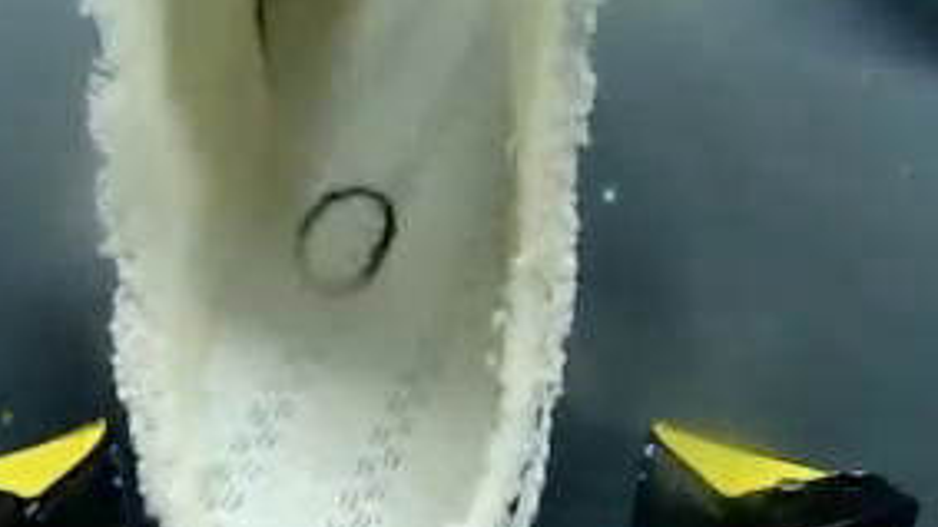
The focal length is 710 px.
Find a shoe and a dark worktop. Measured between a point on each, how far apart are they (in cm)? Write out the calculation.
Shoe: pixel (336, 71), depth ≈ 19.7 cm
Dark worktop: pixel (879, 177), depth ≈ 19.6 cm
Offset in the image plane ≈ 18.5 cm
Depth offset = 19.7 - 19.6 = 0.1 cm
Total distance = sqrt(offset in the image plane^2 + depth offset^2) = sqrt(18.5^2 + 0.1^2) = 18.5 cm
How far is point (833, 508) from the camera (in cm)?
6.7
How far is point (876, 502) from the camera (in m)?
0.066
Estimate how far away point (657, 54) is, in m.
0.224
